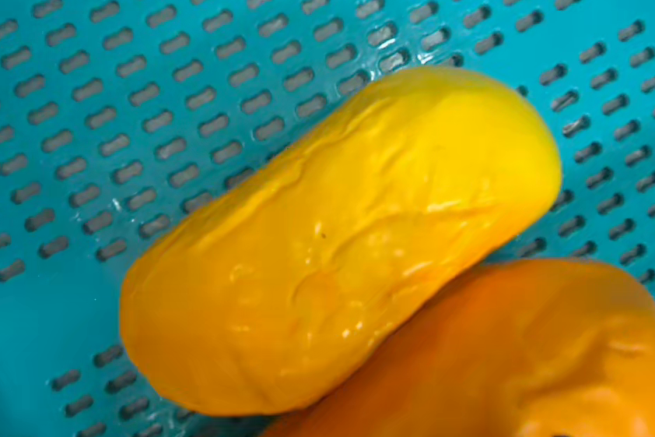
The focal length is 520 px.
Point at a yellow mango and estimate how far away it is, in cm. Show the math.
Position in the image: (262, 301)
Edge pixels: (156, 389), (514, 92)
Apparent size = sqrt((514 - 156)^2 + (389 - 92)^2) = 465 px
Actual size ≈ 11.0 cm
Distance from the camera = focal length * actual size / apparent size = 520 * 11.0 / 465 = 12.3 cm
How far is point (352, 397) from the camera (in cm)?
13.0
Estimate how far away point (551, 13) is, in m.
0.17
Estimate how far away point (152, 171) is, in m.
0.16
